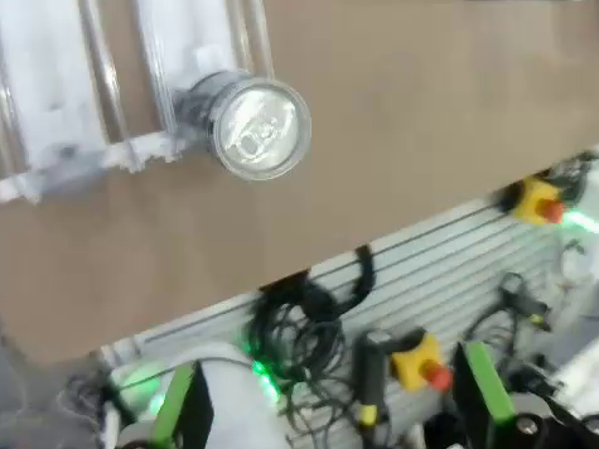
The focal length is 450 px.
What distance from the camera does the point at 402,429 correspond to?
0.84m

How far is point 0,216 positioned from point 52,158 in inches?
2.84

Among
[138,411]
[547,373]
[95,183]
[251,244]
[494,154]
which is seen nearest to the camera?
[95,183]

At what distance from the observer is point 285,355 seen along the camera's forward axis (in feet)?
2.04

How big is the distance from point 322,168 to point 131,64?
19.8 cm

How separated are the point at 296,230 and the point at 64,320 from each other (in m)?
0.24

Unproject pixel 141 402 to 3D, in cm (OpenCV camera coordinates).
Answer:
(-22.3, 24.8, 58.0)

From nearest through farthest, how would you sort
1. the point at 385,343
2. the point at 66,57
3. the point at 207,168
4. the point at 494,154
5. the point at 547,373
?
the point at 66,57 < the point at 207,168 < the point at 494,154 < the point at 385,343 < the point at 547,373

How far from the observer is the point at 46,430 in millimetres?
1354

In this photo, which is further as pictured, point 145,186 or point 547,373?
point 547,373

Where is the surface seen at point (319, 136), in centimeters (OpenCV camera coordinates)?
(1.8, -8.2, 41.8)

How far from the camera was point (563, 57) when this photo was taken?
20.67 inches

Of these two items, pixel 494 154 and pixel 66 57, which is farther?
pixel 494 154

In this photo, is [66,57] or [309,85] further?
[309,85]

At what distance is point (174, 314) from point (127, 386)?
230 mm

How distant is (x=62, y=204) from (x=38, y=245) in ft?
0.14

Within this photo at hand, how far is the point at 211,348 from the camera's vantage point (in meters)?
0.58

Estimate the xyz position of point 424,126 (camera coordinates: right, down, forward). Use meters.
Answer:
(0.132, -0.105, 0.464)

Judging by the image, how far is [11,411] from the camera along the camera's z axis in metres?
1.28

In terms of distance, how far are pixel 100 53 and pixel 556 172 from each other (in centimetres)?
79.2

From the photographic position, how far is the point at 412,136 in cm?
46.2

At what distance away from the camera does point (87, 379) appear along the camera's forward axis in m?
1.36

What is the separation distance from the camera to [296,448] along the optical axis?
2.374ft
